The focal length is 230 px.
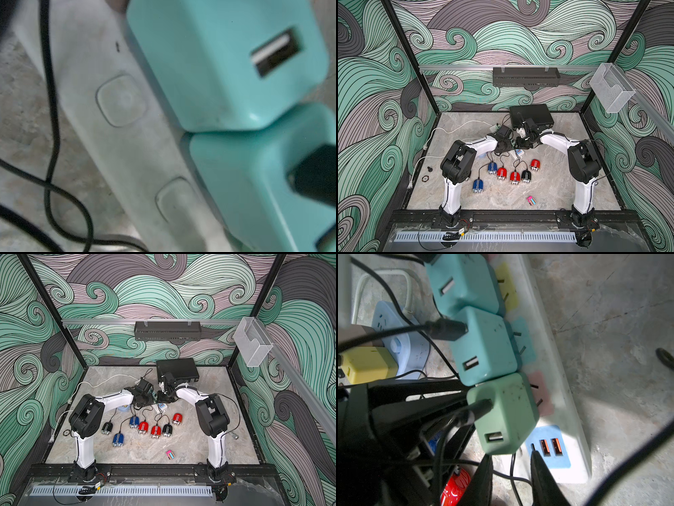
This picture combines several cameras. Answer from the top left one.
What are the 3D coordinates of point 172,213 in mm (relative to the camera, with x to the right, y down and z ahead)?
(2, 31, 83)

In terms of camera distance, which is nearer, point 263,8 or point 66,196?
point 263,8

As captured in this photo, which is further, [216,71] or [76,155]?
[76,155]

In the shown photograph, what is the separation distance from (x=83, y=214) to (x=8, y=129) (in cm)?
4.8

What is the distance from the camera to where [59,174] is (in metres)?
0.103

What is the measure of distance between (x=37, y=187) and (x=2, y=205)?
1.5cm

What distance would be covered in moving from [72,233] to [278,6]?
0.114 meters

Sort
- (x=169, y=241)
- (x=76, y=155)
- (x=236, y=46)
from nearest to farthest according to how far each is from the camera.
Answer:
(x=236, y=46) < (x=169, y=241) < (x=76, y=155)

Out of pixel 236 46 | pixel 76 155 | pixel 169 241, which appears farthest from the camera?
pixel 76 155

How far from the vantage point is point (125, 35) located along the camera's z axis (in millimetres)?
76

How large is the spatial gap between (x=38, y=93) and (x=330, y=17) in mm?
179

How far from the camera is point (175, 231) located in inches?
3.33

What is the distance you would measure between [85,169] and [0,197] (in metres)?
0.036

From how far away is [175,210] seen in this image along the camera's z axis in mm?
84

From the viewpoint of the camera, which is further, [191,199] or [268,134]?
[191,199]

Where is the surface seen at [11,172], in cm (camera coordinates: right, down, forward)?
(-6.7, 1.9, 9.7)

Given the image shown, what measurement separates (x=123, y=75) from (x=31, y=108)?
0.167 feet

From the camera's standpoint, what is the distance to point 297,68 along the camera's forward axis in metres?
0.050

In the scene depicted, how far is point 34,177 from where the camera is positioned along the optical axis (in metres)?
0.099

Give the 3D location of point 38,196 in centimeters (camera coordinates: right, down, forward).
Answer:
(-5.8, 3.0, 10.1)

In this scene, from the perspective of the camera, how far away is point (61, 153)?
103mm

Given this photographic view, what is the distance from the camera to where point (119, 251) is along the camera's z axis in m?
0.112

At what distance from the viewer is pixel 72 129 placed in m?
0.105
